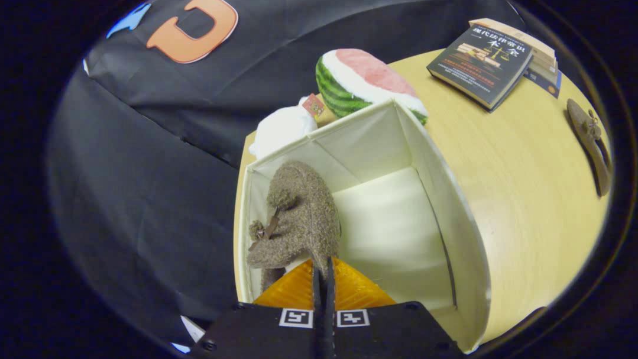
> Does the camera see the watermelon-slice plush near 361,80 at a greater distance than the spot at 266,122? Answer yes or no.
No
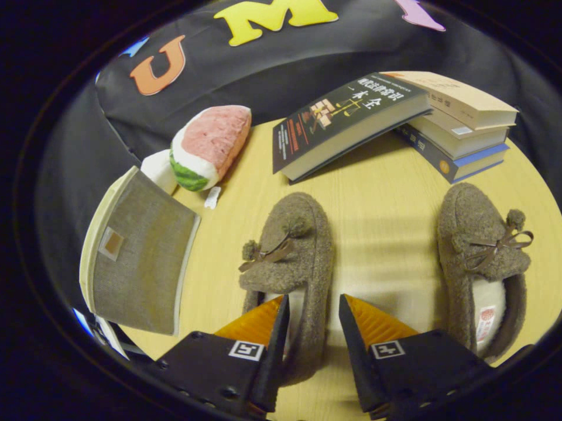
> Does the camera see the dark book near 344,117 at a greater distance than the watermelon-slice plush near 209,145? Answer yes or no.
No
